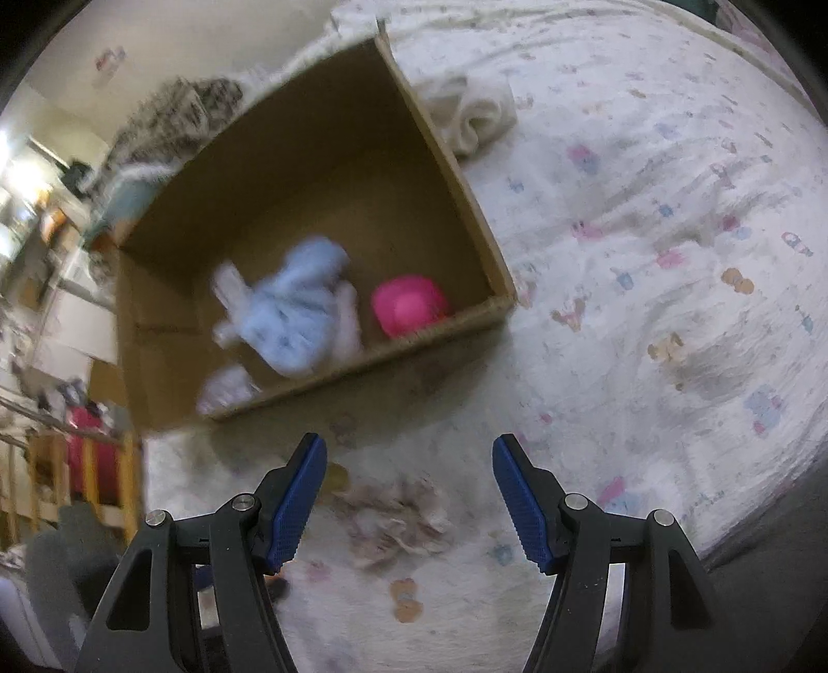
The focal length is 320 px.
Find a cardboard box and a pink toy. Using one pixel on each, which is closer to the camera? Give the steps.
Cardboard box: at (450, 172), depth ≈ 11.4 cm
Pink toy: at (409, 305), depth ≈ 17.6 cm
Depths: 11.4 < 17.6
Answer: cardboard box
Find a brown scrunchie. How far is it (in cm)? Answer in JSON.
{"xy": [394, 518], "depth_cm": 15.4}
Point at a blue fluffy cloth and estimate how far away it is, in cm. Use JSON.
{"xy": [295, 310], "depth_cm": 18.2}
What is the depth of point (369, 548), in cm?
16.0
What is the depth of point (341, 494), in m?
0.170
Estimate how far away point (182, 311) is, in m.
0.262
